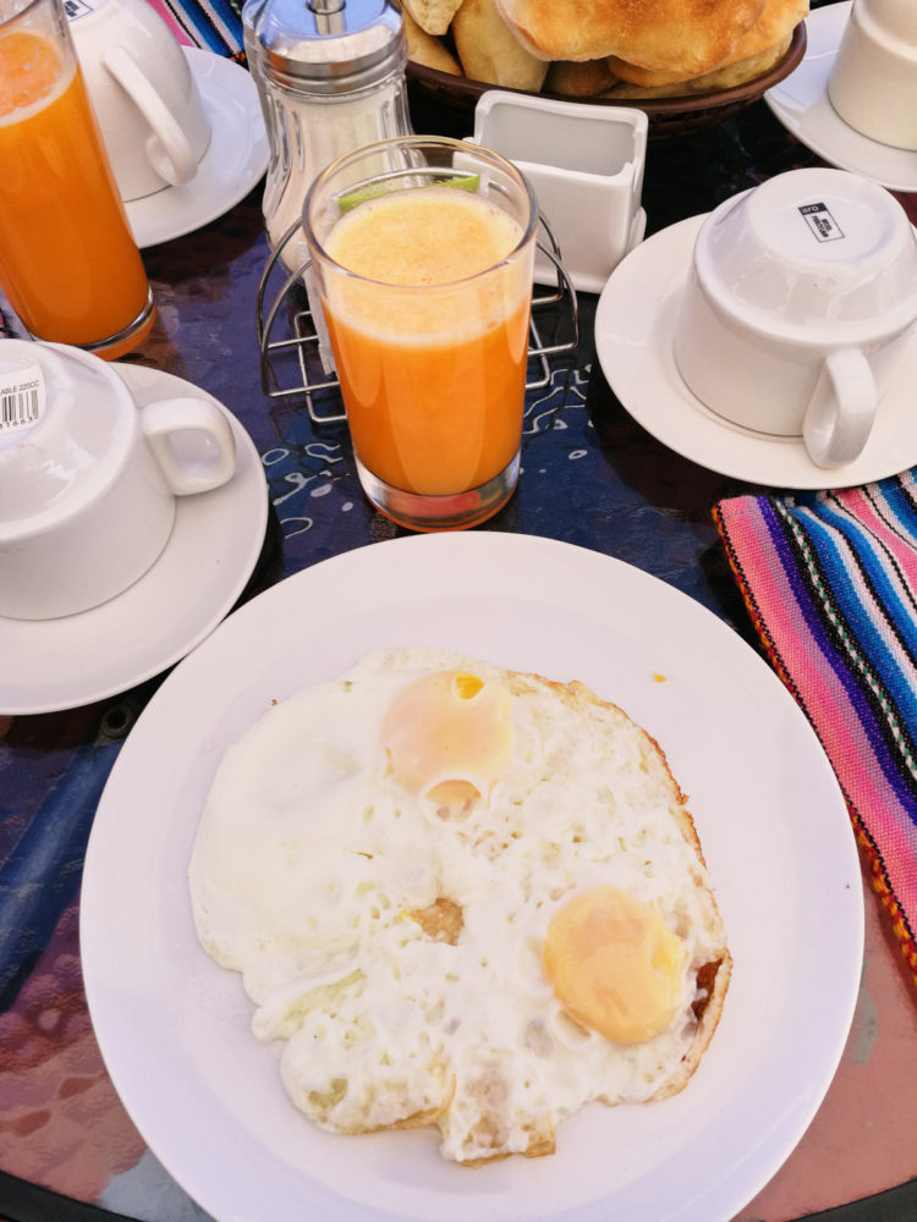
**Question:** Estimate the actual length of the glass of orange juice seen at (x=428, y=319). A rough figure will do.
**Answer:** 5 in

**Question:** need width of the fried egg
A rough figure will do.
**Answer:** 6 in

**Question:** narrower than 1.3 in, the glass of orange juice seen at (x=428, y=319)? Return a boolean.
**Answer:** False

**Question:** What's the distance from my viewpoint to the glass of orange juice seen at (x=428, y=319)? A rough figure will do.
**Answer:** 13 in

